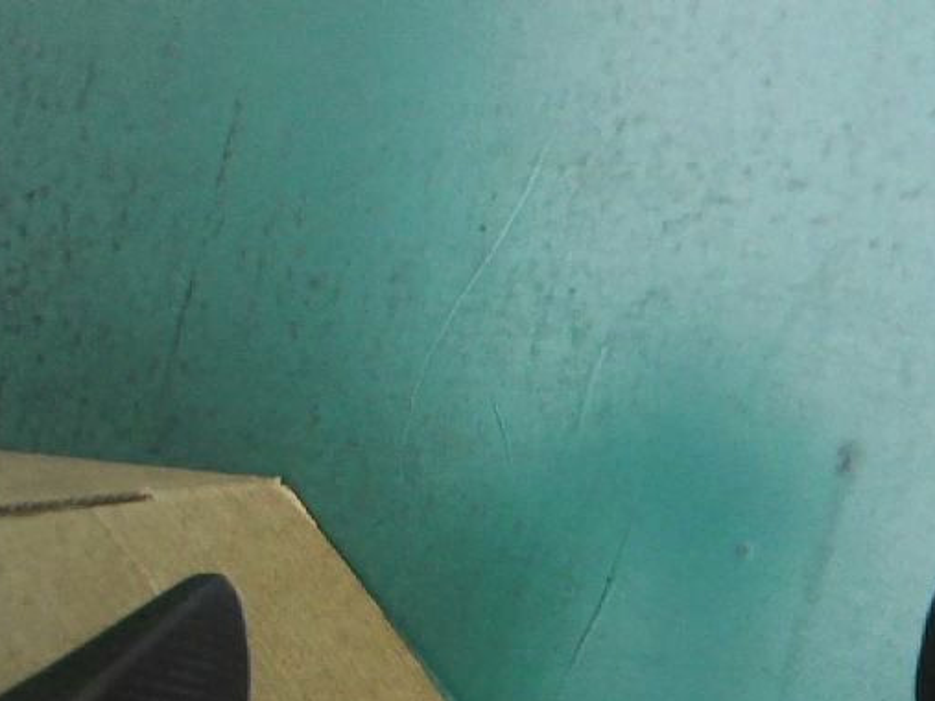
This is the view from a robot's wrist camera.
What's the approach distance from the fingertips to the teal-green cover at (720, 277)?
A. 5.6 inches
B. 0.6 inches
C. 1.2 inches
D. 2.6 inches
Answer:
A.
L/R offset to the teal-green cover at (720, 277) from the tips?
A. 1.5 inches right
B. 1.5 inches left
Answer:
A.
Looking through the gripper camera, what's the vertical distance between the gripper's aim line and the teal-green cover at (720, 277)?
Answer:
0.6 inches up
